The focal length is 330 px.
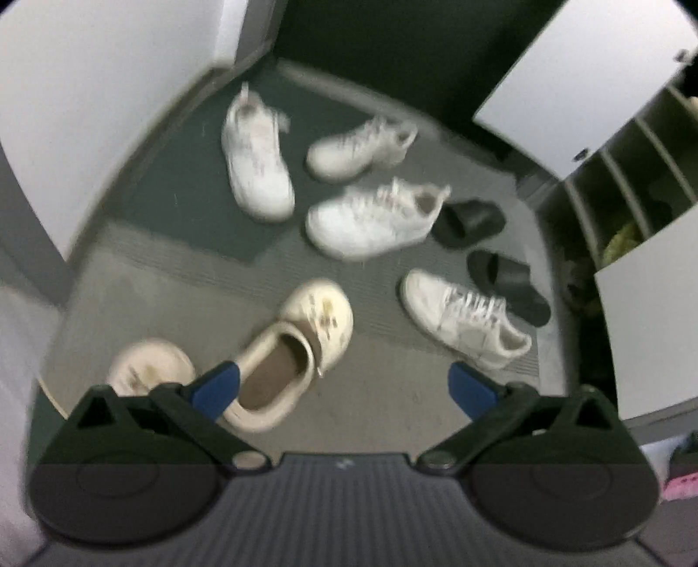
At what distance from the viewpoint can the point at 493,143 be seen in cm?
100.5

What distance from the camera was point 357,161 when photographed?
26.15 inches

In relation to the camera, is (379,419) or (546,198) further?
(546,198)

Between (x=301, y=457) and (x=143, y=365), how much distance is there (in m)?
0.380

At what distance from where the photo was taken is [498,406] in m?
0.084

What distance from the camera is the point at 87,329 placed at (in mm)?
376

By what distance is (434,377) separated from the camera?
0.567 m

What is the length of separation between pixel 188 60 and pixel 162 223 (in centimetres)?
40.2

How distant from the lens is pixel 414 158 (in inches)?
32.69

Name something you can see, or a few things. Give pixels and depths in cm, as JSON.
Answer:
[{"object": "clog", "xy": [293, 351], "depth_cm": 45.7}, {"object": "floor", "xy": [392, 392], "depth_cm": 52.6}]

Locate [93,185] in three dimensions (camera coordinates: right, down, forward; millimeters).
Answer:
(-419, -174, 390)

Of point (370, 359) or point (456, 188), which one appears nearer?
point (370, 359)

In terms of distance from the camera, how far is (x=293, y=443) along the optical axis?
0.434 meters

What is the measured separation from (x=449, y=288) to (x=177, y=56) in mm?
735

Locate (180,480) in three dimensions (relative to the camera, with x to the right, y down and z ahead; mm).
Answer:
(-32, 37, 49)

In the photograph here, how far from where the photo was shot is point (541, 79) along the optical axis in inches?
23.23

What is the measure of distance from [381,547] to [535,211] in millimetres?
1207

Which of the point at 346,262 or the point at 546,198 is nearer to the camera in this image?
the point at 346,262
